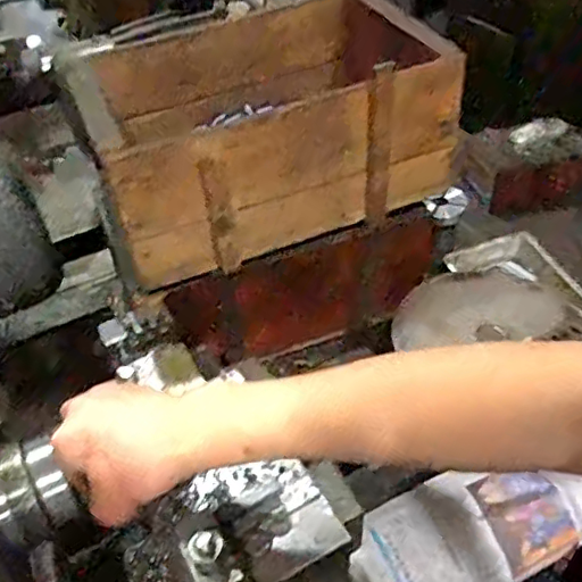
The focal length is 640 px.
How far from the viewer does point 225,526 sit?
419 millimetres

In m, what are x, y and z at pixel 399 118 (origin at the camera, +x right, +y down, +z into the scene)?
(0.107, -0.169, 0.650)

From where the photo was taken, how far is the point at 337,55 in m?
0.835

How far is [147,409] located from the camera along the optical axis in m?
0.384

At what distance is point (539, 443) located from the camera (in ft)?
1.035

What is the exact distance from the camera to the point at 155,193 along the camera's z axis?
0.592 metres

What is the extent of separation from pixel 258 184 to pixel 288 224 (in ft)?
0.203

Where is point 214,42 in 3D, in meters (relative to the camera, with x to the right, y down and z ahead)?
(-0.091, -0.290, 0.773)

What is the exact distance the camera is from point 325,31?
80.9 cm

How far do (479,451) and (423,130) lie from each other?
42.0 centimetres

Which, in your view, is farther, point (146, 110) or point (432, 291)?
point (146, 110)

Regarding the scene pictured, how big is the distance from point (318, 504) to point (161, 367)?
219mm

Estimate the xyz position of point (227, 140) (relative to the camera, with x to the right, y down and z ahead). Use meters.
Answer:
(-0.057, -0.135, 0.586)

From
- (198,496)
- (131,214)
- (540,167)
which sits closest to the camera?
(198,496)

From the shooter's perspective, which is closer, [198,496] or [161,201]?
[198,496]

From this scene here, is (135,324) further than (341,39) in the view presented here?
No

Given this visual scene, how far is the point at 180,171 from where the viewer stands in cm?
58.7

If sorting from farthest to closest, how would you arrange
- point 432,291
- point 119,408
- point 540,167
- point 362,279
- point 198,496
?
1. point 540,167
2. point 362,279
3. point 432,291
4. point 198,496
5. point 119,408

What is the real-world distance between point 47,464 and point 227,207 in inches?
11.91

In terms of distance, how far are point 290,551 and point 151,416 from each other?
13.6cm

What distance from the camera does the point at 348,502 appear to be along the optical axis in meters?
0.499

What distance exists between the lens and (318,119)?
606 mm

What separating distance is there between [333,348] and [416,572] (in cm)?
29.5
